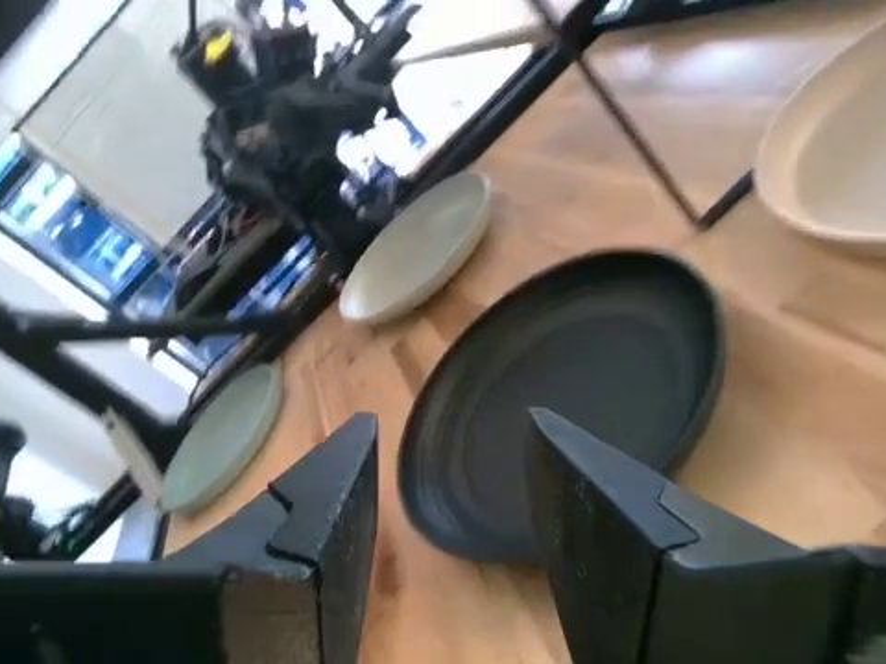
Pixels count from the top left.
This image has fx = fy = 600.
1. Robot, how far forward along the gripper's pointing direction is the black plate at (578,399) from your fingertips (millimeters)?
The black plate at (578,399) is 198 millimeters ahead.
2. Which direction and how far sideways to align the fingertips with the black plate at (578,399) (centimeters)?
From here, 8.8 centimeters to the right.
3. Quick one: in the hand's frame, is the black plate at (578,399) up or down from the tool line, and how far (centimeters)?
Shift 9.3 centimeters down.
